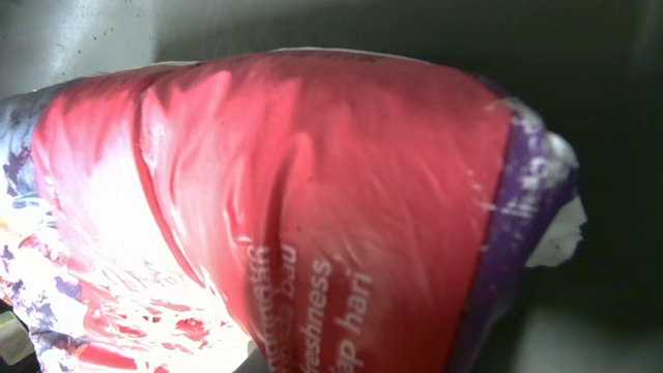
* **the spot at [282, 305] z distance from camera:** 7 centimeters
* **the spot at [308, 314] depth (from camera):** 7 centimeters
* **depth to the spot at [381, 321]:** 6 centimeters
